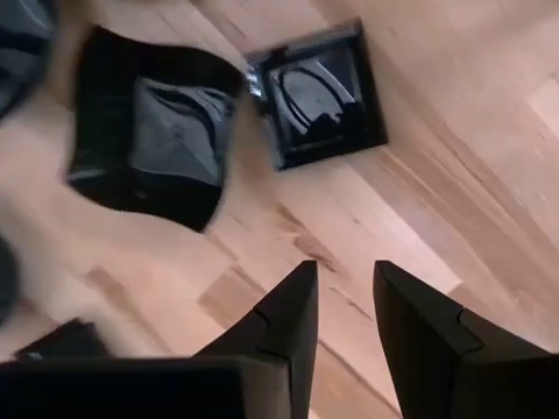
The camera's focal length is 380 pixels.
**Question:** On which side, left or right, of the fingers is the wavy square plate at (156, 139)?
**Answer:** Left.

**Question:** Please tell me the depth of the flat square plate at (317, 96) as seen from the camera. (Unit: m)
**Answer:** 0.195m.

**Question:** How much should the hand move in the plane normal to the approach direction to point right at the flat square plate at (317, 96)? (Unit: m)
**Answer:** 0.008m left; 0.043m up.

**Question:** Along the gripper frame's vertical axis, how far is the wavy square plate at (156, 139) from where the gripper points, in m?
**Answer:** 0.019m up.

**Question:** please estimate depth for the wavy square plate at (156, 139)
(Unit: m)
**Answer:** 0.212m.

